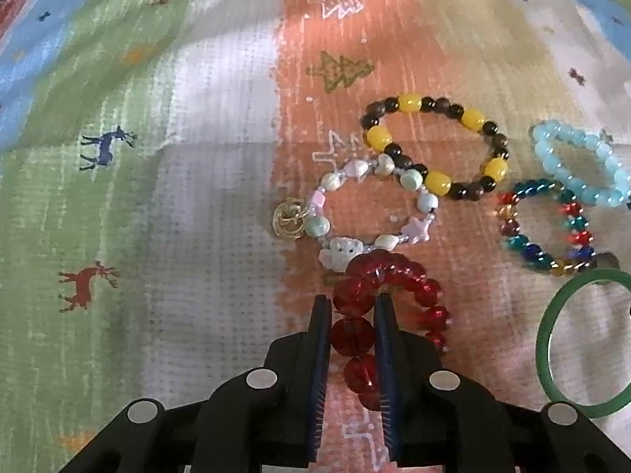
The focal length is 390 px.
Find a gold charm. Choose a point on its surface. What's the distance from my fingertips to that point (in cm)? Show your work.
Where the fingertips would meet: pixel (351, 314), depth ≈ 13.1 cm
Gold charm: pixel (290, 214), depth ≈ 18.7 cm
Ahead = object depth − fingertip depth = 18.7 − 13.1 = 5.6 cm
Right of the fingertips ≈ -3.0 cm
Down from the fingertips ≈ -3.4 cm
Total distance = √(ahead² + right² + down²) = √(5.6² + (-3.0)² + (-3.4)²) = 7.2 cm
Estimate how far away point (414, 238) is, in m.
0.19
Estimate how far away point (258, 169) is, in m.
0.20
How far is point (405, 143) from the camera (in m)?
0.22
